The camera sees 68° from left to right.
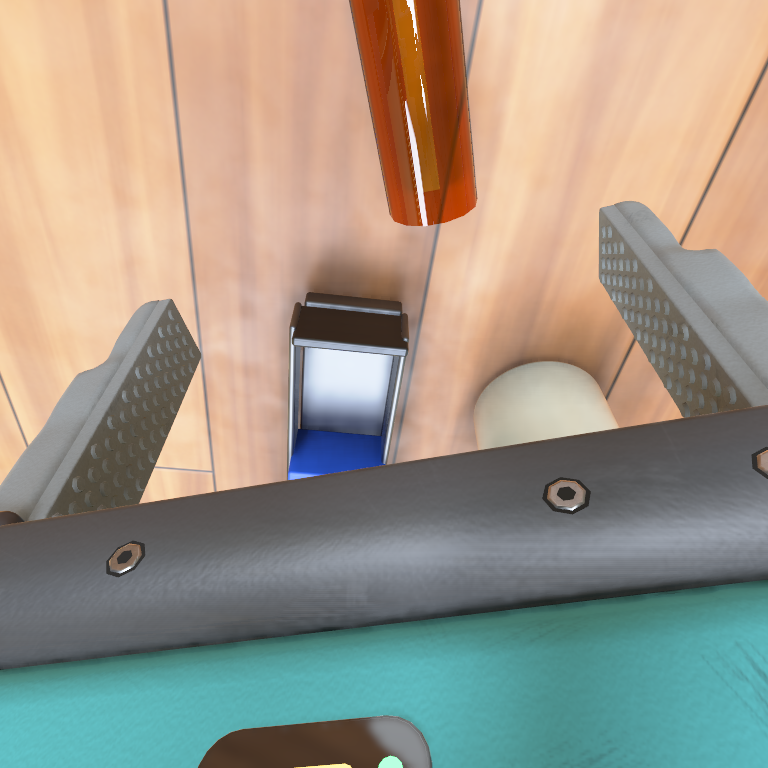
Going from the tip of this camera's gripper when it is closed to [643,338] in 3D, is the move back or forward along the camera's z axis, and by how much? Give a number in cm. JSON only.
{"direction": "back", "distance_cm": 3.2}

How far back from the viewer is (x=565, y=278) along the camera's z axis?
1.039ft

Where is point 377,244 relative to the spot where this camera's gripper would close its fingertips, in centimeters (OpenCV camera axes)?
(-0.3, -4.9, 15.4)

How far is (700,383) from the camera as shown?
0.094 meters

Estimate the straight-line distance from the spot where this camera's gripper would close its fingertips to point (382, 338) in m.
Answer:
0.146

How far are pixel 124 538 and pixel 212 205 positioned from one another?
25.4 centimetres

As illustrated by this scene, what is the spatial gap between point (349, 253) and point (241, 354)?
97mm

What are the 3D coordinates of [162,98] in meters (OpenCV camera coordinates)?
(-0.101, -0.130, 0.259)

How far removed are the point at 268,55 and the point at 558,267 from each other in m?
0.179

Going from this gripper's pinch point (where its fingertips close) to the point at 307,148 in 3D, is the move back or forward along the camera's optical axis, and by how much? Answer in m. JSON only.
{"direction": "forward", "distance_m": 0.122}

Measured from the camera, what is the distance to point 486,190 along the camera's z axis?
0.286 metres

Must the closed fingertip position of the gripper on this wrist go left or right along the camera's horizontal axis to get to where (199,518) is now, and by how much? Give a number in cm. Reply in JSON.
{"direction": "left", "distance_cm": 2.2}

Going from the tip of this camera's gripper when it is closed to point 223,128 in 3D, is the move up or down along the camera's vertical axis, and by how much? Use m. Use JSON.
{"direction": "up", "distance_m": 0.095}

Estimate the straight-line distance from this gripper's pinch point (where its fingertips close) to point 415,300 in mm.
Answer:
178

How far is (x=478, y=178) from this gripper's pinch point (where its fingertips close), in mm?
159

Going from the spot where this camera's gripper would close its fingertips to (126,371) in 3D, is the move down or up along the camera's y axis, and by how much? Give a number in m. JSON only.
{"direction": "down", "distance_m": 0.023}

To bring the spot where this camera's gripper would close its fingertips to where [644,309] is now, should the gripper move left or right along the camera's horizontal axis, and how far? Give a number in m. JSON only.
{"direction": "right", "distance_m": 0.054}

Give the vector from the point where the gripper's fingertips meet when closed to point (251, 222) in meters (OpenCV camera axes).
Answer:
(-0.069, -0.059, 0.146)

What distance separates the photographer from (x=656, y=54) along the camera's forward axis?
0.248 metres

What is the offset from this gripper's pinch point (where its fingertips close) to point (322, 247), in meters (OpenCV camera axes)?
(-0.033, -0.048, 0.155)
